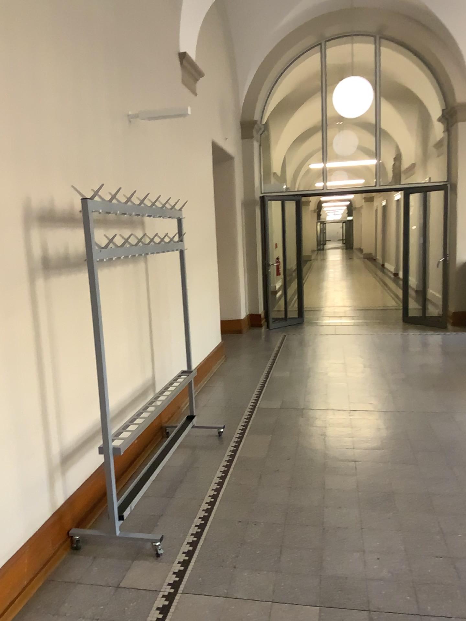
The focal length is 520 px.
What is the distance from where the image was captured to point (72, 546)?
2.61 meters

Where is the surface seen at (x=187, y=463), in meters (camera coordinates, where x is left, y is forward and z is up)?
(0.31, 3.54, -1.10)

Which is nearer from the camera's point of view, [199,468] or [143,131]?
[199,468]

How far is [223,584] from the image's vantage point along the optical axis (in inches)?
91.0

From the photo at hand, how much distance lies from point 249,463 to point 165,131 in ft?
9.34

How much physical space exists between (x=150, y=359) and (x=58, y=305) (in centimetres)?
138

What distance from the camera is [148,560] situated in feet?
8.19

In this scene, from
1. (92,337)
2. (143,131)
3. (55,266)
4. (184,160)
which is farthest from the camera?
(184,160)

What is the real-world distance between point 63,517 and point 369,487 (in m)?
1.75

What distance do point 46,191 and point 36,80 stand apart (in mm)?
525

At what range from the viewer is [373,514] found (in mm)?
2801

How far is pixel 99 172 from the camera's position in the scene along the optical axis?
124 inches

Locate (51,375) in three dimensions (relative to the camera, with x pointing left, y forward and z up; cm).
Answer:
(91, 259, -36)

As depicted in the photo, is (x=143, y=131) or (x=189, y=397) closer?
(x=143, y=131)

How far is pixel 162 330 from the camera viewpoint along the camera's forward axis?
4.22m

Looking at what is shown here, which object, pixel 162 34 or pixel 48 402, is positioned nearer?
pixel 48 402

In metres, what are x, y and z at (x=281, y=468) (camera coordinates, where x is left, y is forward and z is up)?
(-0.33, 3.41, -1.09)

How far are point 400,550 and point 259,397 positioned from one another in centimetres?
237

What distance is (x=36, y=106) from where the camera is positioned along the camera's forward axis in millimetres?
2469

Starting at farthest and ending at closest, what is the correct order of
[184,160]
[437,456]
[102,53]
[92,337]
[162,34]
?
1. [184,160]
2. [162,34]
3. [437,456]
4. [102,53]
5. [92,337]

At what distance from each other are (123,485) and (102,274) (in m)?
1.33

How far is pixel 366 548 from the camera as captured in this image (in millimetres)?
2512

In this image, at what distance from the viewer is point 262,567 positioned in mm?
2408
